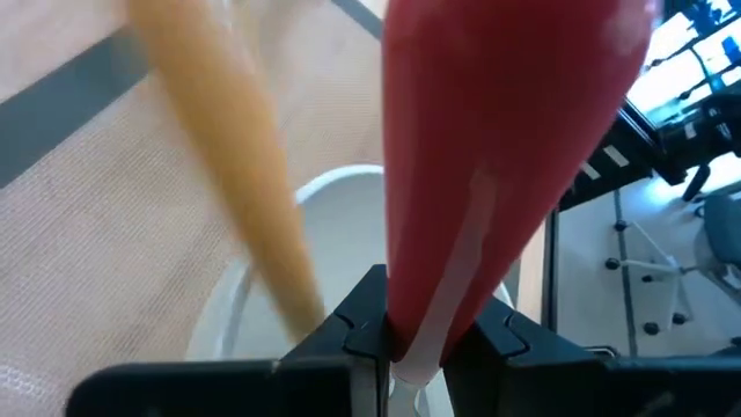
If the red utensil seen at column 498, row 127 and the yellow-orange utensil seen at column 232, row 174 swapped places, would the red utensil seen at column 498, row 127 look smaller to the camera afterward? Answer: Yes
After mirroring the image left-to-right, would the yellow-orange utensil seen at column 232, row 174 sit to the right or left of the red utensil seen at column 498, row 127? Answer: Right
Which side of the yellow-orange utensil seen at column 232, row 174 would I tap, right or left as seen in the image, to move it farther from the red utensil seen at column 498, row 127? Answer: Right
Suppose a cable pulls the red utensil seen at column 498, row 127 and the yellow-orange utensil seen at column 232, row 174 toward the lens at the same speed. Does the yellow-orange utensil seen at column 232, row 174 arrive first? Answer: No
